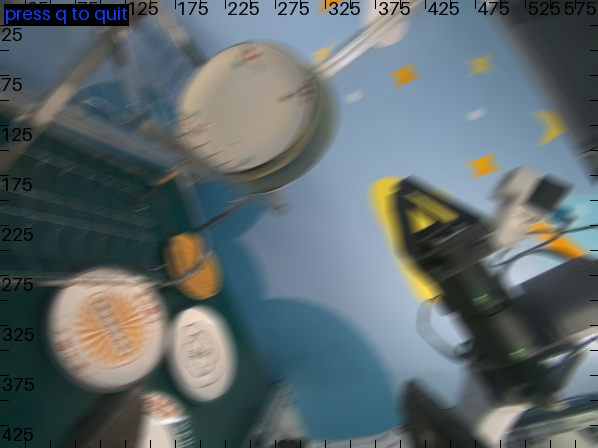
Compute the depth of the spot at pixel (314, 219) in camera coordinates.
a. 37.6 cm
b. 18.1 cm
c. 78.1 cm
c
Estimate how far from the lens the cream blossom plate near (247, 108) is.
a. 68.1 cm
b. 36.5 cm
b
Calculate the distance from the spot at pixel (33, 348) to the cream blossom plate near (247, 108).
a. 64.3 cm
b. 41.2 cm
b
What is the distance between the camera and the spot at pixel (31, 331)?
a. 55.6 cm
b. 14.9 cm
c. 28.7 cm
c
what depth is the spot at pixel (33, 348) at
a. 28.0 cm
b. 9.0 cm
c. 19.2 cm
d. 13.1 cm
a
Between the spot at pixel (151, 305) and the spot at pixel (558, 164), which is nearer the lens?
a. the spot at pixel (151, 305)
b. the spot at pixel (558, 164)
a
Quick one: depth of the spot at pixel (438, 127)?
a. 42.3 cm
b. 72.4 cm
b
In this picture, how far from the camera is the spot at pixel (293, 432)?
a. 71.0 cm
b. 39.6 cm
a
